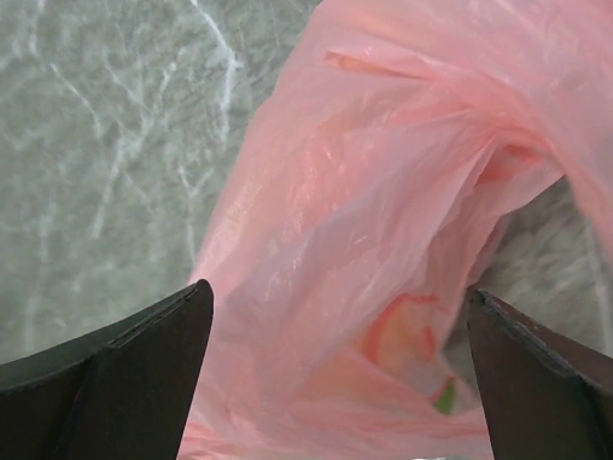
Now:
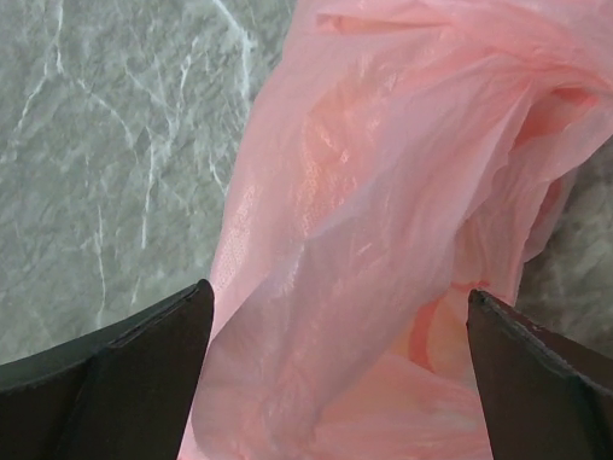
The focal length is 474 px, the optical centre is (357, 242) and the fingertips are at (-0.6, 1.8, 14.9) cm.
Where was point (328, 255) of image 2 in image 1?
[330, 241]
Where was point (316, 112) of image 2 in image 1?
[322, 129]
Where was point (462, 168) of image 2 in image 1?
[440, 192]
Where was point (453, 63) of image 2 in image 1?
[437, 110]
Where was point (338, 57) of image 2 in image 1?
[345, 88]
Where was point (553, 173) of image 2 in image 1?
[501, 209]
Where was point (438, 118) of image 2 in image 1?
[424, 150]
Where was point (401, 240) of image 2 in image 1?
[389, 239]
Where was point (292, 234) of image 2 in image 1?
[286, 228]
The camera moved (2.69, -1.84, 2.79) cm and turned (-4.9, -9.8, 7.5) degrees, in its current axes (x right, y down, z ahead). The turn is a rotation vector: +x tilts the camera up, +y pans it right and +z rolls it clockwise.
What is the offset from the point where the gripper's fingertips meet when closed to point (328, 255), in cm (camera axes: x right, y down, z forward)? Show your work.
In image 1: (330, 241)
Lens distortion: small
With the camera's turn undone = (330, 241) rotated by (4.9, 9.8, -7.5) degrees = (409, 198)
Parallax in x = 409 - 328 = 81 px
Pixels from centre = 409 - 357 = 52 px
Depth = (focal length * move right - pixels from centre * move ahead) / parallax = (474 * 2.69 - 52 * 2.79) / 81 = (1275.06 - 145.08) / 81 = 1129.98 / 81 = 14.0 cm
Right of the camera = (x - centre x) * depth / focal length = (328 - 357) * 14.0 / 474 = -0.9 cm
Down from the camera = (y - centre y) * depth / focal length = (255 - 242) * 14.0 / 474 = 0.4 cm
Offset = (right, down, depth) - fingertips = (-0.9, 0.4, 14.0) - (-0.6, 1.8, 14.9) = (-0.3, -1.4, -0.9) cm
Between the fingers? maybe
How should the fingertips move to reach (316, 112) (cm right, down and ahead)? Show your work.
In image 1: (322, 129)
Lens distortion: small
With the camera's turn undone = (322, 129) rotated by (4.9, 9.8, -7.5) degrees = (386, 86)
Parallax in x = 386 - 316 = 70 px
Pixels from centre = 386 - 357 = 29 px
Depth = (focal length * move right - pixels from centre * move ahead) / parallax = (474 * 2.69 - 29 * 2.79) / 70 = (1275.06 - 80.91) / 70 = 1194.15 / 70 = 17.1 cm
Right of the camera = (x - centre x) * depth / focal length = (316 - 357) * 17.1 / 474 = -1.5 cm
Down from the camera = (y - centre y) * depth / focal length = (112 - 242) * 17.1 / 474 = -4.7 cm
Offset = (right, down, depth) - fingertips = (-1.5, -4.7, 17.1) - (-0.6, 1.8, 14.9) = (-0.9, -6.5, 2.2) cm
Between the fingers? no
